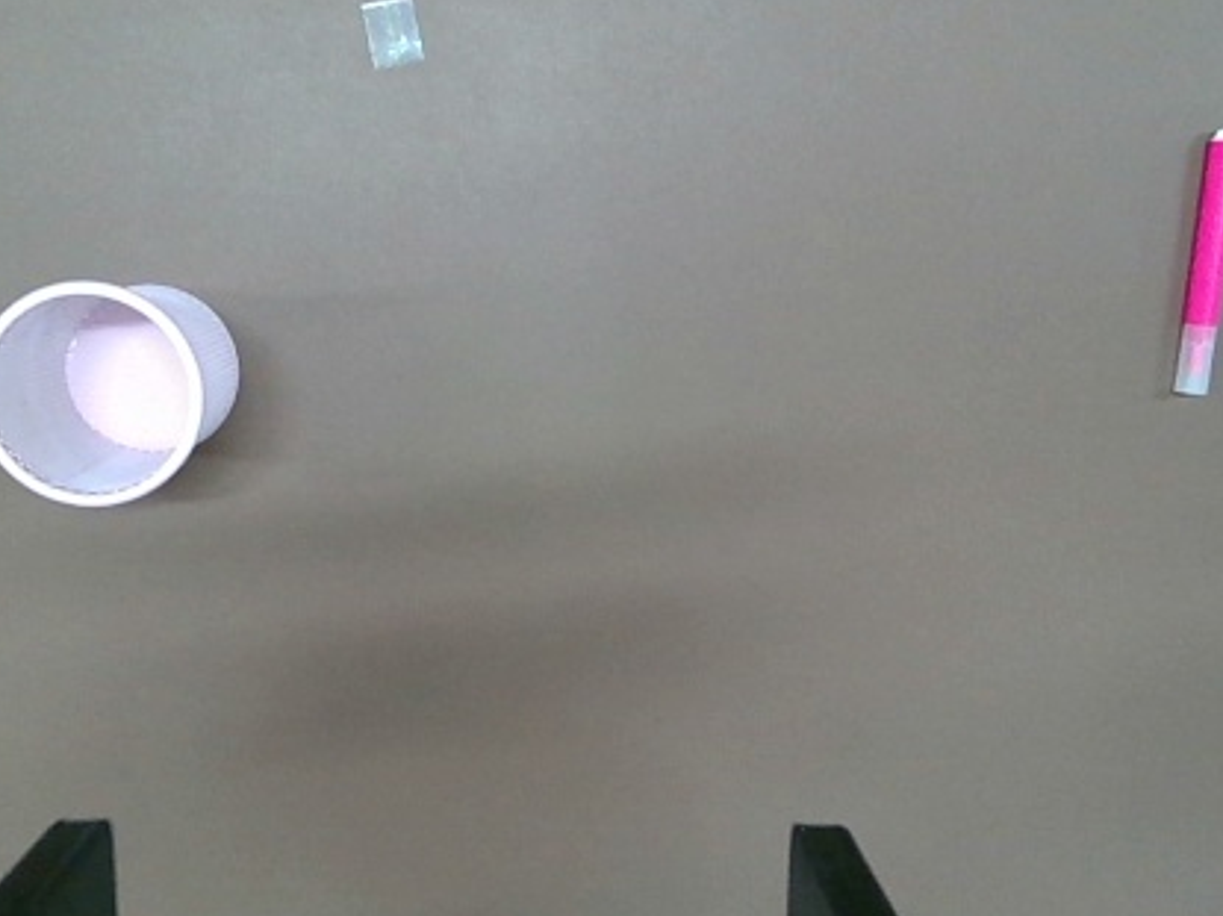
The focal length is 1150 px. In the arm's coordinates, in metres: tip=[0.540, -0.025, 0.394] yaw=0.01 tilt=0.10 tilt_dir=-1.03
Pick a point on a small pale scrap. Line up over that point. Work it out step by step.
Small pale scrap: at (390, 22)
Going straight down, the gripper lands at: (464, 402)
Gap right in the picture ≈ -0.029 m
Gap up in the picture ≈ 0.179 m
Picture right, in the arm's axes = (cos(yaw), sin(yaw)) = (cos(0.01), sin(0.01)) = (1.000, 0.010)
Picture up, in the arm's axes = (-sin(yaw), cos(yaw)) = (-0.010, 1.000)
Move = gap right × picture right + gap up × picture up = -0.029 × (1.000, 0.010) + 0.179 × (-0.010, 1.000) = (-0.031, 0.179) m
New position = tip + move = (0.540, -0.025) + (-0.031, 0.179) = (0.509, 0.154) m
Distance to move = √((-0.031)² + 0.179²) = 0.182 m
Lined up before moving (within 0.02 m)? 0.182 ≥ 0.02, so no
